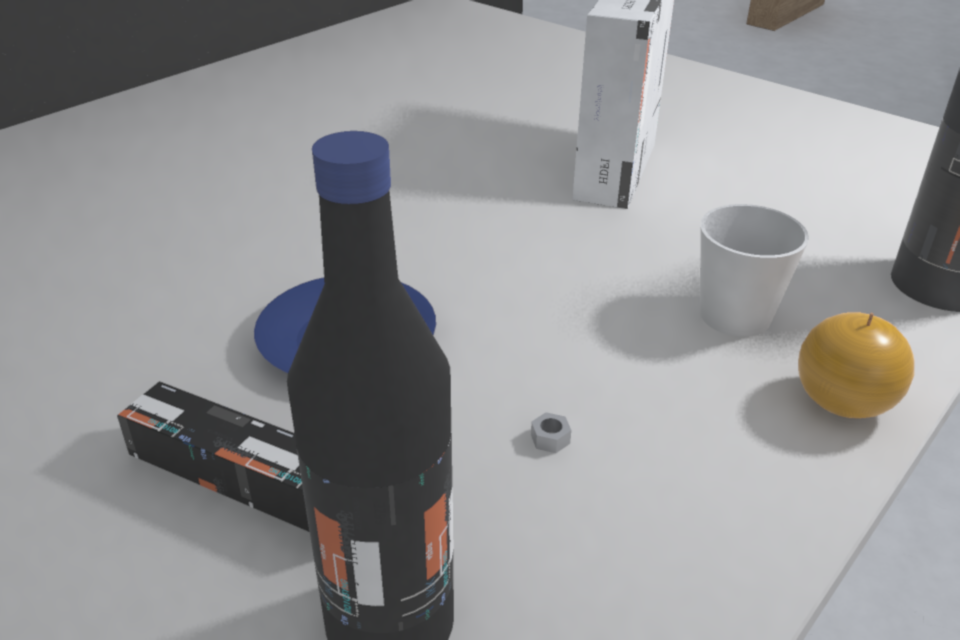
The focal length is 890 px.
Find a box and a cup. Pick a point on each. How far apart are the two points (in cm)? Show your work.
Box: at (217, 450), depth ≈ 58.0 cm
Cup: at (744, 278), depth ≈ 70.7 cm
Offset in the image plane ≈ 39.9 cm
Depth offset = 70.7 - 58.0 = 12.7 cm
Straight-line distance = √(offset in the image plane² + depth offset²) = √(39.9² + 12.7²) = 41.9 cm
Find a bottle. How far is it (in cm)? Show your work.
Location: (372, 417)
Opposite edges: (287, 387), (450, 384)
Size in pixels = √((450 - 287)² + (387 - 384)²) = 163 px
True size ≈ 7.3 cm
Distance = focal length × true size / size in pixels = 890 × 7.3 / 163 = 39.9 cm
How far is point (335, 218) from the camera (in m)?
0.35
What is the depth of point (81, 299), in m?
0.79
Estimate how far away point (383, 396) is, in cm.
38.2
